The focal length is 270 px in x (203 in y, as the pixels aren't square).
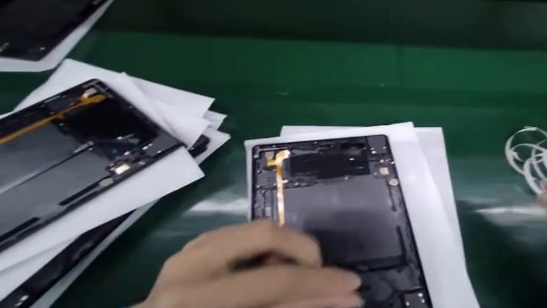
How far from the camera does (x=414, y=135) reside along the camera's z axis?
11.32 inches

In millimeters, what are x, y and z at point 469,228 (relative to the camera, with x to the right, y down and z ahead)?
(253, 136, 311)

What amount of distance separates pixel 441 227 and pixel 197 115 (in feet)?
1.009

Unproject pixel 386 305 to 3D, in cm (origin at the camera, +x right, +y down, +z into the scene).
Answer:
(10.2, 18.0, 24.4)

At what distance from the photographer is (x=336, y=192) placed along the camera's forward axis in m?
0.292

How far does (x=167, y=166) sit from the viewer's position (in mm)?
321

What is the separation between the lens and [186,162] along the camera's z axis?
31.9cm

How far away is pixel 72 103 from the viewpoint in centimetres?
37.7

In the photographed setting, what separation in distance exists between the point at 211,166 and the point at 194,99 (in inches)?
4.25

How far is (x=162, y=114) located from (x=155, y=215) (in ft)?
0.486

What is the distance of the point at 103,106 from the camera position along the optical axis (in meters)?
0.366

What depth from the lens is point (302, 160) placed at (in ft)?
1.035

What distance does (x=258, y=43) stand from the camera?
0.476 meters

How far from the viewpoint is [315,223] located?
0.287 m

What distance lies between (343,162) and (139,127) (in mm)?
220

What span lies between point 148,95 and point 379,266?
346 millimetres

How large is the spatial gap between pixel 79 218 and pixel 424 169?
33.2 centimetres

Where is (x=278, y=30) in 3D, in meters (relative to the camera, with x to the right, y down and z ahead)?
(0.018, -0.566, 0.934)
